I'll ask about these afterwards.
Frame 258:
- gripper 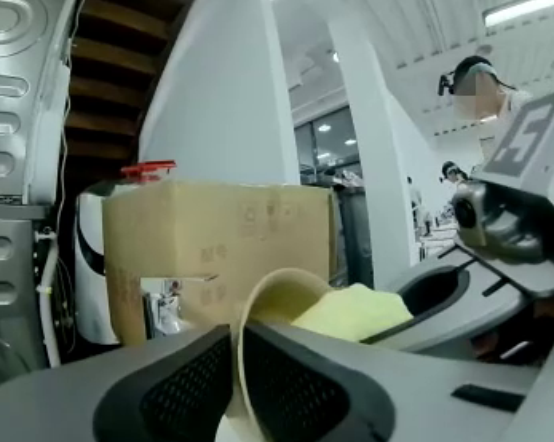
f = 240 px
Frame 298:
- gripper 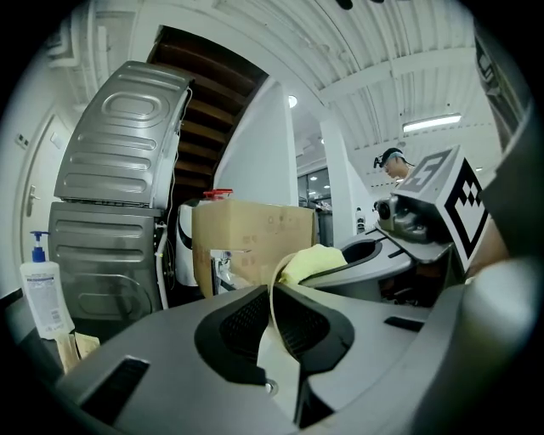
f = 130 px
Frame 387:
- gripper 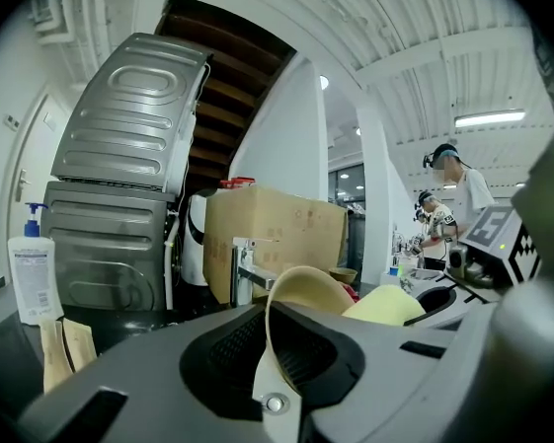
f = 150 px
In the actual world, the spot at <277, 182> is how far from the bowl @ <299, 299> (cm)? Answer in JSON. {"value_cm": 117.8}
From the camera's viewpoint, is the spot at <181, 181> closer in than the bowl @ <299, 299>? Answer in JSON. {"value": false}
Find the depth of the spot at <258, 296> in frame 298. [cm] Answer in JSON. {"value_cm": 9.0}
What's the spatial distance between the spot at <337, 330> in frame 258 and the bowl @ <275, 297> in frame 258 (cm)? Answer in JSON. {"value_cm": 4.3}
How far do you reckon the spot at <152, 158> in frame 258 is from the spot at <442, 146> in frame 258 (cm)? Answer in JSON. {"value_cm": 573.0}
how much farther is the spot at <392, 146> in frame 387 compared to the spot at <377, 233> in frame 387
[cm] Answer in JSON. {"value_cm": 109.8}
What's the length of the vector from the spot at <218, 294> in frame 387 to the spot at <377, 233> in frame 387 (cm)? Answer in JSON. {"value_cm": 146.9}
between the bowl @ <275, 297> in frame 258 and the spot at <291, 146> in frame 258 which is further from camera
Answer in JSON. {"value": "spot at <291, 146> in frame 258"}
